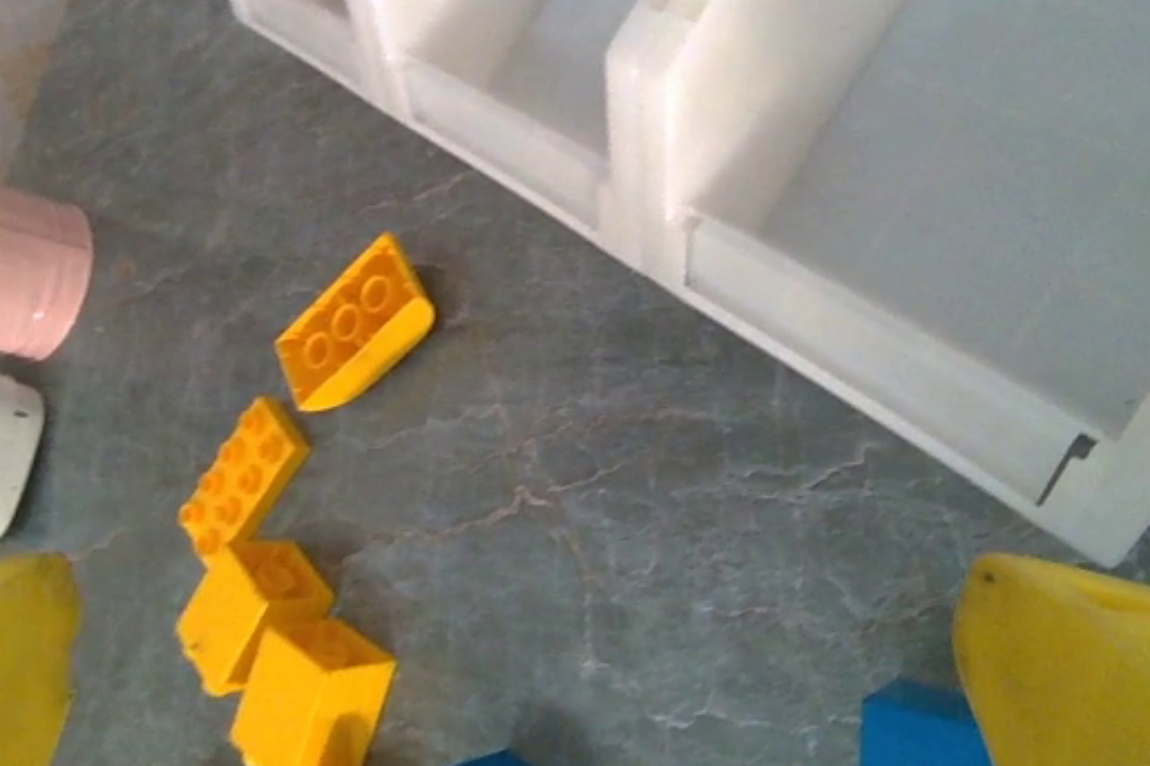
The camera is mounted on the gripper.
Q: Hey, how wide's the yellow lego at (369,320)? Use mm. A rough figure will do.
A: About 36 millimeters.
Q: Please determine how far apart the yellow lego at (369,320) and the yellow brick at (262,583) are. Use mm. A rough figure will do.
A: About 96 millimeters.
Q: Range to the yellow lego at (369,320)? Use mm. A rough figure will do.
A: About 305 millimeters.
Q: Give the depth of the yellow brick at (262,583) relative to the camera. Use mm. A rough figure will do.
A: About 294 millimeters.
